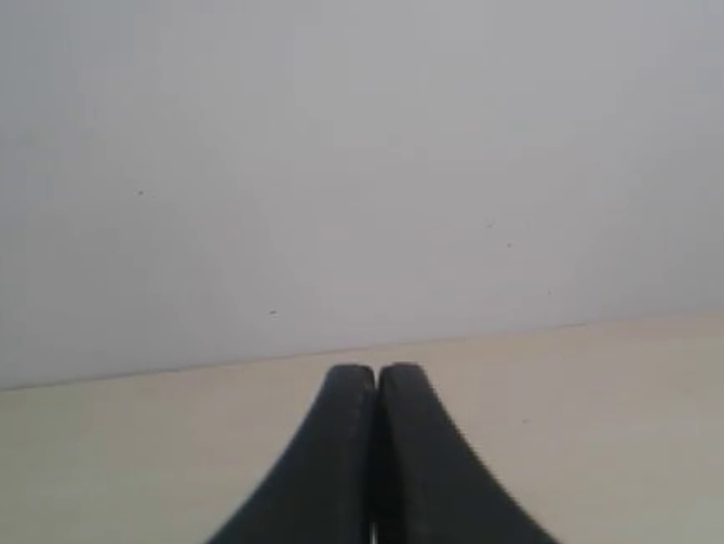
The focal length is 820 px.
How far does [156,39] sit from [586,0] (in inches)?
13.42

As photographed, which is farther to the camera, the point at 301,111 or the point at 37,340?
the point at 37,340

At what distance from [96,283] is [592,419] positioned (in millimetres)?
424

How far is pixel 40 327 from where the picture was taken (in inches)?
29.11

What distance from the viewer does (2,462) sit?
2.066ft

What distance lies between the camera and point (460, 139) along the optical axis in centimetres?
67.2

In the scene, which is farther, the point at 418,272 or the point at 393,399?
the point at 418,272

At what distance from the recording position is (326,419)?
9.9 cm

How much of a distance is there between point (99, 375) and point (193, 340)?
91mm

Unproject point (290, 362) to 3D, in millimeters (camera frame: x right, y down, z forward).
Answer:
(-62, 77, 723)

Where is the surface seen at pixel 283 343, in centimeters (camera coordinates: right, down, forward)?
(-7.0, 6.4, 74.5)

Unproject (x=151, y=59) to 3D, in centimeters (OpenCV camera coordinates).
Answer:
(-16.8, -16.9, 64.7)

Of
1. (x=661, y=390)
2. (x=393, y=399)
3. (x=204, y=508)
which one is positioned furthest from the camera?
(x=661, y=390)

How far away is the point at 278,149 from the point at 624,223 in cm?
30.2

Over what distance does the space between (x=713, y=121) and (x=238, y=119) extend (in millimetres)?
394

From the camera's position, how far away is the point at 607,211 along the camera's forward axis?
0.700 m

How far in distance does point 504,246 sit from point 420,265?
0.242ft

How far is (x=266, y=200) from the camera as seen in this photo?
2.272 ft

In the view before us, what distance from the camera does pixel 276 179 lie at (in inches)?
27.01

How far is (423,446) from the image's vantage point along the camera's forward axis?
9.4cm

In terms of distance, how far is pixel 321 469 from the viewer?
8.9 centimetres

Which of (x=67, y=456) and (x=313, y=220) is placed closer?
(x=67, y=456)

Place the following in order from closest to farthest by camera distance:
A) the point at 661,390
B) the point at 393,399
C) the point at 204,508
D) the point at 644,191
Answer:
1. the point at 393,399
2. the point at 204,508
3. the point at 661,390
4. the point at 644,191
